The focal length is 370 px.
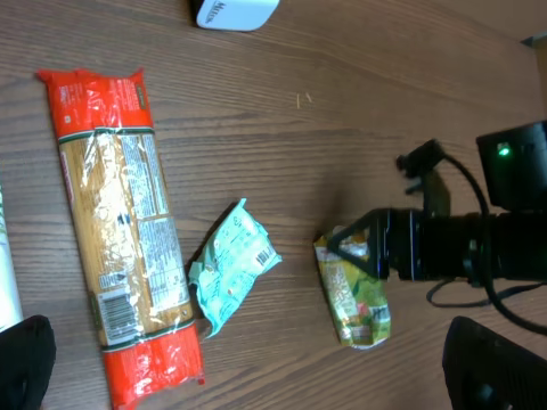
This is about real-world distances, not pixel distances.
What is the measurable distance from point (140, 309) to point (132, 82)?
0.666 ft

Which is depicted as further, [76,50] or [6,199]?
[76,50]

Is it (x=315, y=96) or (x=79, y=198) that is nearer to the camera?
(x=79, y=198)

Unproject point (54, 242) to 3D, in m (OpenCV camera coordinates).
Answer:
(-0.189, 0.032, 0.303)

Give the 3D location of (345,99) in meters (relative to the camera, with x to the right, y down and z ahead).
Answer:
(0.099, -0.146, 0.524)

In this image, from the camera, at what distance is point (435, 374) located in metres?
0.56

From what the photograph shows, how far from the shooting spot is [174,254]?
0.33m

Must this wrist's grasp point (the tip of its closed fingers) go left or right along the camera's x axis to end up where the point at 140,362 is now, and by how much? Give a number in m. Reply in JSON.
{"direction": "left", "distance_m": 0.103}

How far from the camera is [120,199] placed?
30.7 cm

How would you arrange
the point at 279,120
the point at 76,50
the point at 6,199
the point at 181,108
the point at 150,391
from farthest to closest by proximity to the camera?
the point at 279,120
the point at 181,108
the point at 76,50
the point at 150,391
the point at 6,199

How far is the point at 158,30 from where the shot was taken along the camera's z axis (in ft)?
1.25

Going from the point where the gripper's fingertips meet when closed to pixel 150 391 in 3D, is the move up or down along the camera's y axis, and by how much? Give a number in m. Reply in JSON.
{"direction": "down", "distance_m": 0.126}

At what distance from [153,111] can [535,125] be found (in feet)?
1.06

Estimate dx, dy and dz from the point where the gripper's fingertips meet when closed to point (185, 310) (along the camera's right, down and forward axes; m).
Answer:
(-0.072, 0.063, 0.239)

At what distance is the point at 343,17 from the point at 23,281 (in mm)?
519

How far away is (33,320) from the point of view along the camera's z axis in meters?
0.08

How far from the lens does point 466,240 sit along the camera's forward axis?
1.070ft

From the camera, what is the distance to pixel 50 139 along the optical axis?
0.31 meters

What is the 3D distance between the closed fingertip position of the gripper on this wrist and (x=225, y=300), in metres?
0.27

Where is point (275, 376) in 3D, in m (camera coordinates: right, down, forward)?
(0.001, 0.190, 0.410)

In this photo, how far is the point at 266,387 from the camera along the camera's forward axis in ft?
1.32

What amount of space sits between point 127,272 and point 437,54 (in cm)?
63.0

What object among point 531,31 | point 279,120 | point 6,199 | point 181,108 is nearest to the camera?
point 6,199

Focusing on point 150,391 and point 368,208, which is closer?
point 150,391

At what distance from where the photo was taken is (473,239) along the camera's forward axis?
322 millimetres

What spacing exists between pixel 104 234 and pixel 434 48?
628mm

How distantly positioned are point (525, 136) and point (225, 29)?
0.32 meters
